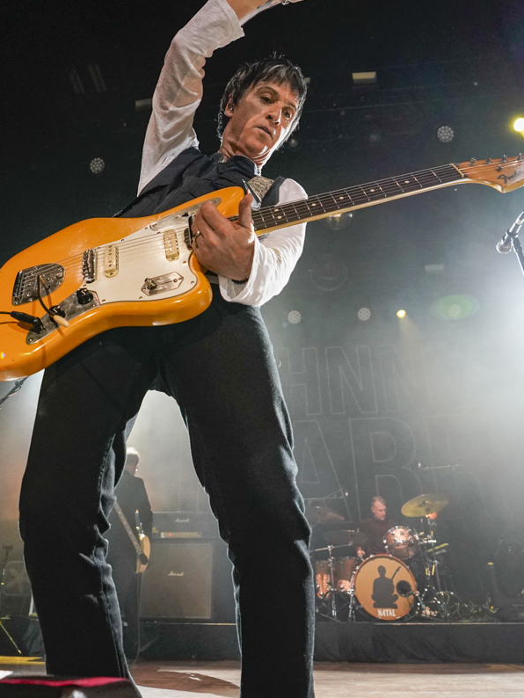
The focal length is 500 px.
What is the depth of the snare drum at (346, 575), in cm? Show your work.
Edges: (346, 555), (346, 591)
Physical size ≈ 38.8 cm
Size in the image = 591 − 555 = 36 px
Distance = focal length × physical size ÷ size in the image = 500 × 38.8 ÷ 36 = 538.9 cm
